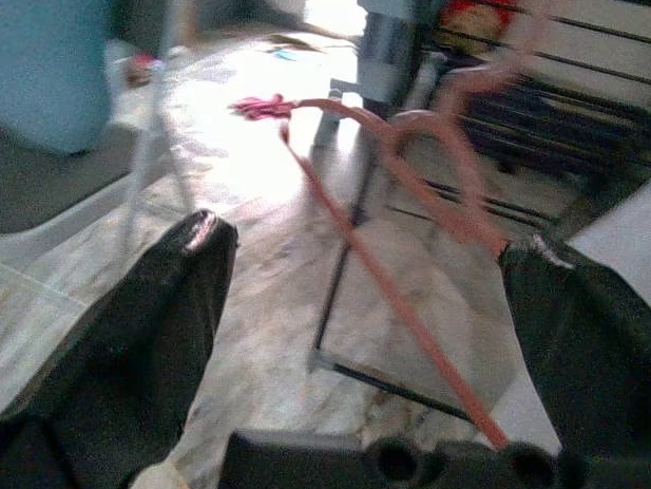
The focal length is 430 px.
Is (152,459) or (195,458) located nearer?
(152,459)

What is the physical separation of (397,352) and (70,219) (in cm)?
66.2

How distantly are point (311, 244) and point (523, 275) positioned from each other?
1.044 m

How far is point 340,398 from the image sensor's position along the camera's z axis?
838 mm

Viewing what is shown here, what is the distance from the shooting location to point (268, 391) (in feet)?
2.722

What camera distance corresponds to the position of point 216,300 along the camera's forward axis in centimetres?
9.1

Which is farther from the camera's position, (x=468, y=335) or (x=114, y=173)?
(x=468, y=335)

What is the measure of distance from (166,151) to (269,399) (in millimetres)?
487

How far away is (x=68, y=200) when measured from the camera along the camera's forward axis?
0.608 meters

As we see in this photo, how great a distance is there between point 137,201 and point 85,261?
1.358ft

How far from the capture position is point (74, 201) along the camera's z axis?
1.998 feet

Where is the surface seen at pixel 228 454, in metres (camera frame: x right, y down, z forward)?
(-0.011, 0.024, 0.050)

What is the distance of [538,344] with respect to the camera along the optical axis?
8.6 cm

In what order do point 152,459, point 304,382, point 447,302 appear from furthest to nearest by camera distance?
point 447,302 > point 304,382 > point 152,459

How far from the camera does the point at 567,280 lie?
76 millimetres

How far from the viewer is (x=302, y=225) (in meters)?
1.183

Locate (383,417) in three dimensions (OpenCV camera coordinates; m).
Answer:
(0.111, 0.331, 0.822)
